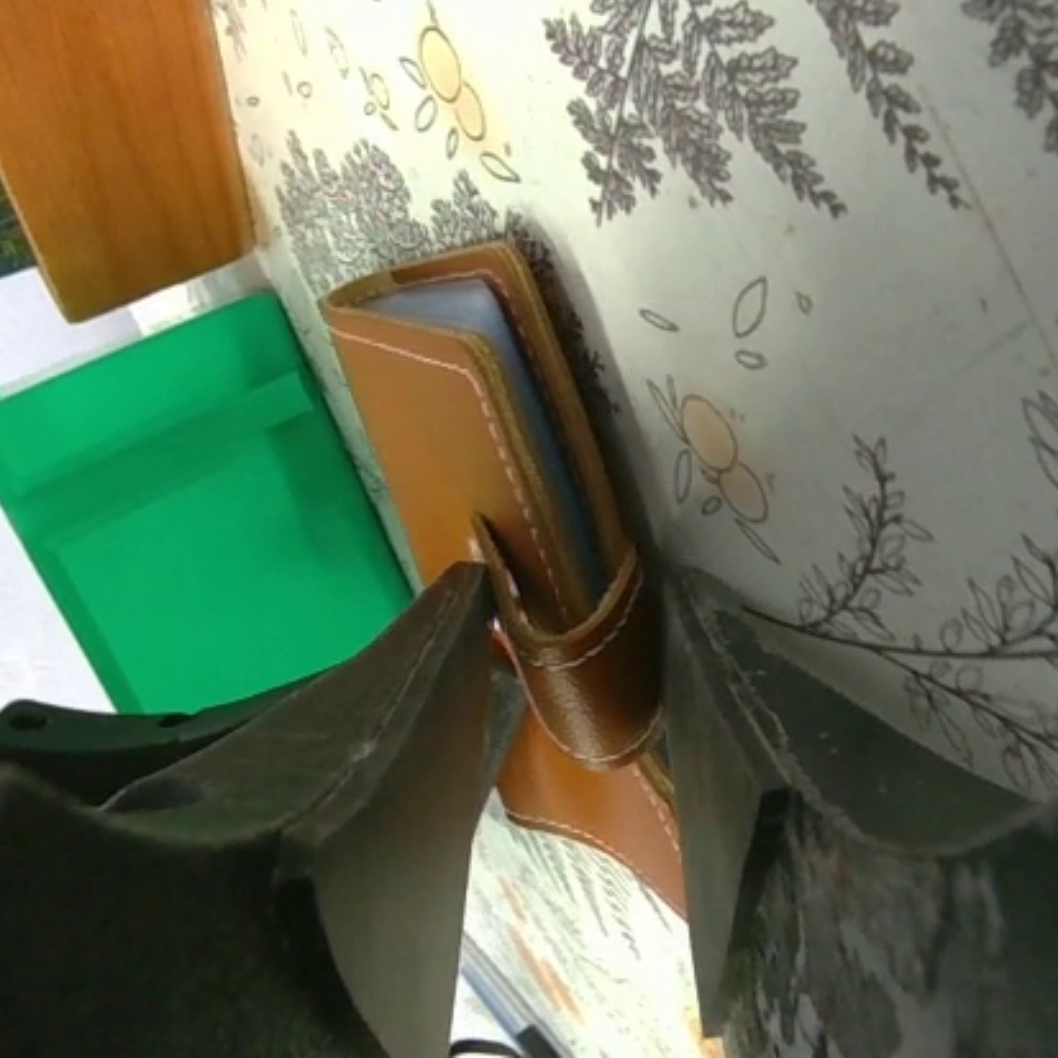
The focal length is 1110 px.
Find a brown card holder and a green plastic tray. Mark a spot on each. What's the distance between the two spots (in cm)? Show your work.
Brown card holder: at (457, 365), depth: about 14.3 cm
Green plastic tray: at (162, 457), depth: about 26.3 cm
Offset in the image plane: about 8.5 cm
Depth offset = 26.3 - 14.3 = 12.0 cm
Straight-line distance = sqrt(offset in the image plane^2 + depth offset^2) = sqrt(8.5^2 + 12.0^2) = 14.7 cm
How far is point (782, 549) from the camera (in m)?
0.123
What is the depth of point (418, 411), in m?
0.162
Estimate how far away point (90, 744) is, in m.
0.227
